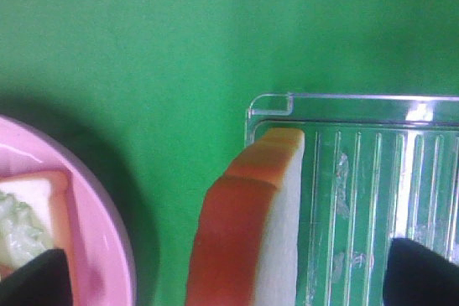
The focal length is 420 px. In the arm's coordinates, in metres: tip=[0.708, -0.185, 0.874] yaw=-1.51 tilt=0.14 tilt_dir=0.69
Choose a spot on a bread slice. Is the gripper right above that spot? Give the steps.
Bread slice: at (241, 293)
Spot straight below the gripper: (222, 274)
Offset right in the picture: about 0.006 m
Offset up in the picture: about -0.002 m
Picture right, in the arm's axes = (cos(yaw), sin(yaw)) = (cos(-1.51), sin(-1.51)) = (0.061, -0.998)
Picture up, in the arm's axes = (-sin(yaw), cos(yaw)) = (0.998, 0.061)
Move = offset right * picture right + offset up * picture up = 0.006 * (0.061, -0.998) + (-0.002) * (0.998, 0.061) = (-0.002, -0.006) m
Target = tip + move = (0.708, -0.185) + (-0.002, -0.006) = (0.706, -0.191) m
Length of the move = sqrt((-0.002)^2 + (-0.006)^2) = 0.006 m
Lined up (within 0.02 m)? 0.006 < 0.02, so yes
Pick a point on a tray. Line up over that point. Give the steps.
Tray: at (398, 165)
Spot straight below the gripper: (222, 274)
Offset right in the picture: about 0.092 m
Offset up in the picture: about 0.001 m
Picture right, in the arm's axes = (cos(yaw), sin(yaw)) = (cos(-1.51), sin(-1.51)) = (0.061, -0.998)
Picture up, in the arm's axes = (-sin(yaw), cos(yaw)) = (0.998, 0.061)
Move = offset right * picture right + offset up * picture up = 0.092 * (0.061, -0.998) + 0.001 * (0.998, 0.061) = (0.007, -0.092) m
Target = tip + move = (0.708, -0.185) + (0.007, -0.092) = (0.715, -0.277) m
Length of the move = sqrt(0.007^2 + (-0.092)^2) = 0.092 m
Lined up before the move (within 0.02 m)? 0.092 >= 0.02, so no
